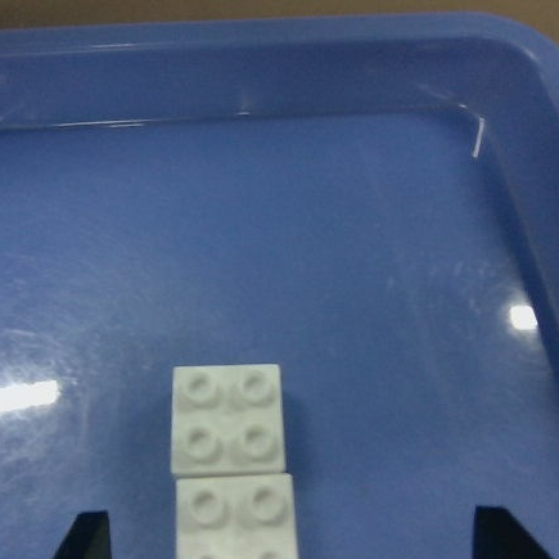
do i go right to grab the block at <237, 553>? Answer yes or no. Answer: no
